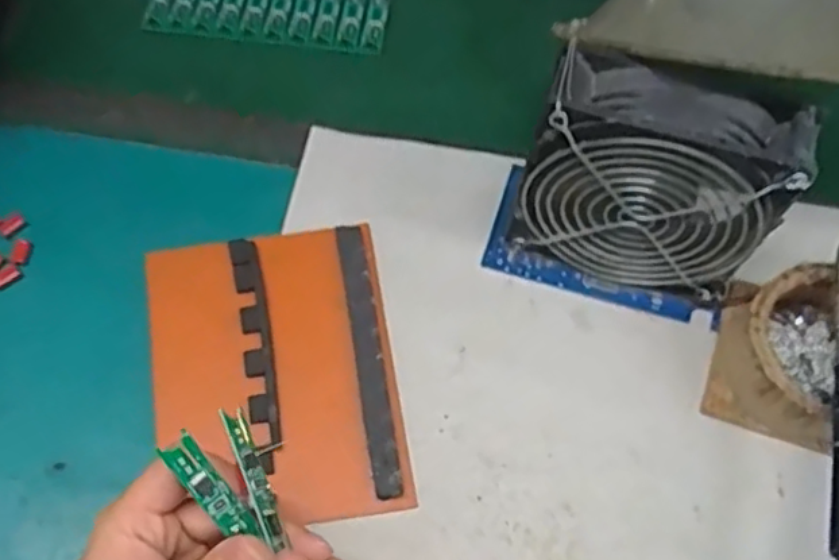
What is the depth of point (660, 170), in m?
0.37
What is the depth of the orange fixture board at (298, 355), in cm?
43.2
